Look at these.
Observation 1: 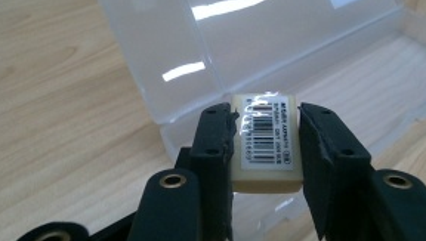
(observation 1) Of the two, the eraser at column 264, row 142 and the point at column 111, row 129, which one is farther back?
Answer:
point at column 111, row 129
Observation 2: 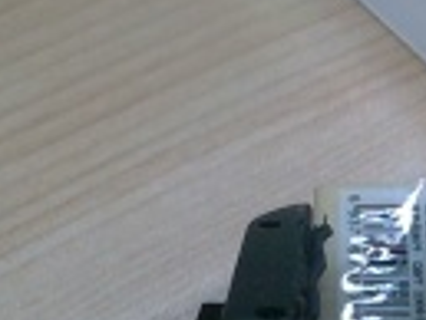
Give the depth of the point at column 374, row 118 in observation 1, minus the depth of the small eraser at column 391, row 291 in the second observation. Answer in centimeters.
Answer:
10.2
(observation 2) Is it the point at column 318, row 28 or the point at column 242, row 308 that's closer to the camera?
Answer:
point at column 242, row 308
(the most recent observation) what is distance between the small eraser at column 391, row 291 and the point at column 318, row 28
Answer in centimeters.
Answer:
9.0
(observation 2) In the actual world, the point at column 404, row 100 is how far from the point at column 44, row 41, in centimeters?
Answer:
8.1
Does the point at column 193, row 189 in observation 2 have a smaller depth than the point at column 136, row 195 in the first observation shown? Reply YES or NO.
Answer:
YES.
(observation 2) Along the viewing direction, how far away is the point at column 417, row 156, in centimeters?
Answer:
14.0
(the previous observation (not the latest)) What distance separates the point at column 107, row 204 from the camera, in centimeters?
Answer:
16.1
